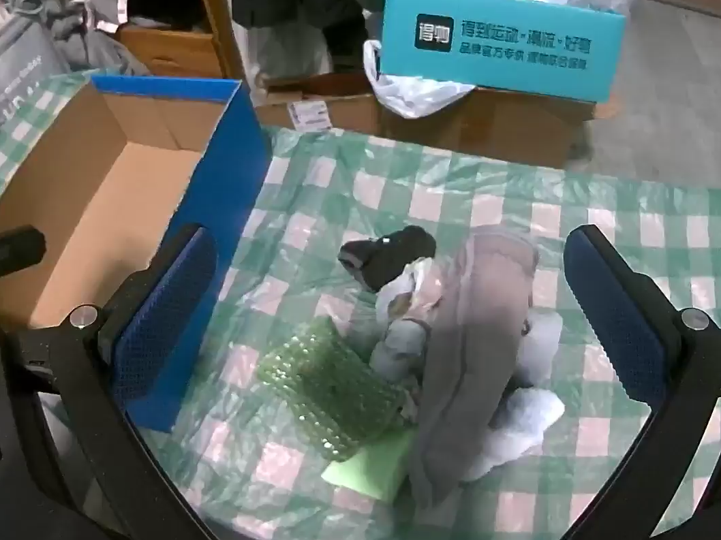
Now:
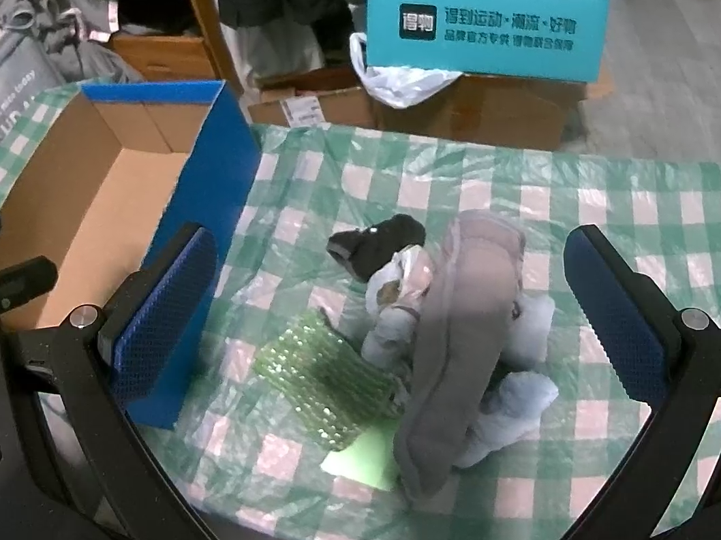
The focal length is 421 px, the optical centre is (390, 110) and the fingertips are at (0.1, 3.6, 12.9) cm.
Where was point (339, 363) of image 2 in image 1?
[347, 373]
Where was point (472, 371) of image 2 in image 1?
[486, 385]
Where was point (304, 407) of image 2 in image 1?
[308, 416]
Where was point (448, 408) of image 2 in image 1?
[461, 420]
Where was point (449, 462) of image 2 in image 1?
[456, 474]
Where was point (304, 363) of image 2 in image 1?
[310, 372]
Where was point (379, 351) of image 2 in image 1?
[388, 363]
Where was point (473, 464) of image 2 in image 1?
[477, 478]
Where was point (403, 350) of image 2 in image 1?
[413, 362]
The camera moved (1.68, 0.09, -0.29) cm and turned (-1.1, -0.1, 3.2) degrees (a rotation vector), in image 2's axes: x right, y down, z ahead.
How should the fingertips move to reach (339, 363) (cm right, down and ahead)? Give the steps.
Same point in image 1: (347, 373)
Lens distortion: too large to triangulate
Estimated depth ≈ 26.9 cm
Right of the camera ≈ -3.8 cm
Down from the camera ≈ 18.6 cm
Offset = (right, down, depth) - fingertips = (-3.8, 18.6, 26.9) - (0.1, 3.6, 12.9) = (-3.9, 15.0, 14.0) cm
Between the fingers? no
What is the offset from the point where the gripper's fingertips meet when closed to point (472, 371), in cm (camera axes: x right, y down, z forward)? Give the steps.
Same point in image 1: (486, 385)
Lens distortion: too large to triangulate
Estimated depth ≈ 19.9 cm
Right of the camera ≈ 4.6 cm
Down from the camera ≈ 14.5 cm
Offset = (right, down, depth) - fingertips = (4.6, 14.5, 19.9) - (0.1, 3.6, 12.9) = (4.5, 10.9, 7.0) cm
Between the fingers? no
